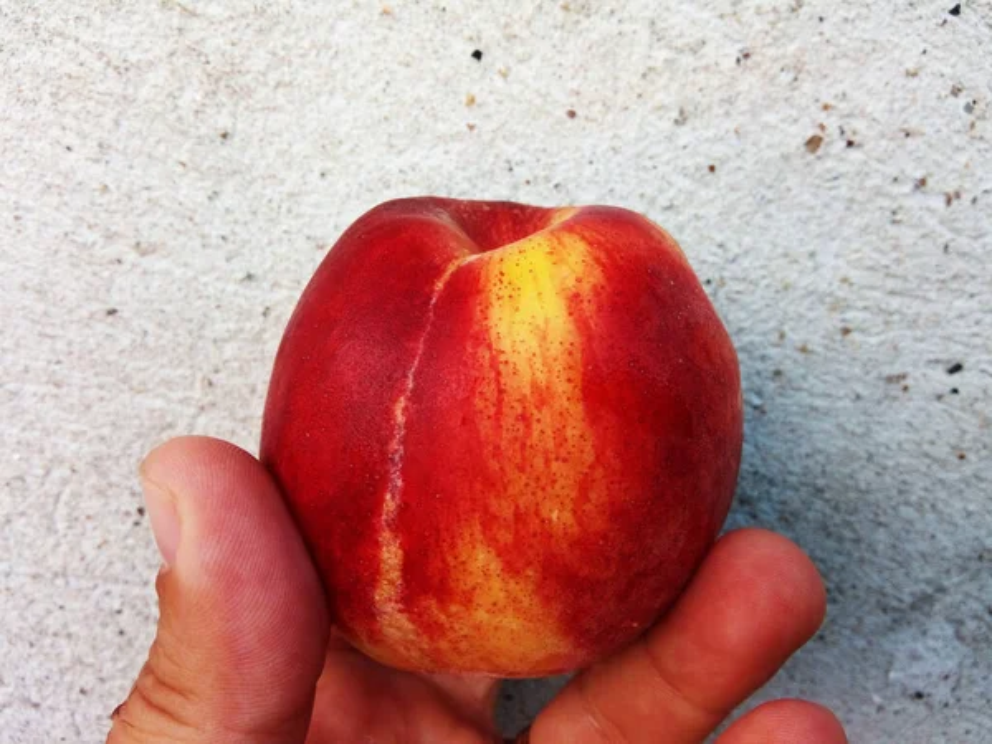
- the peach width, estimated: 2.6 inches
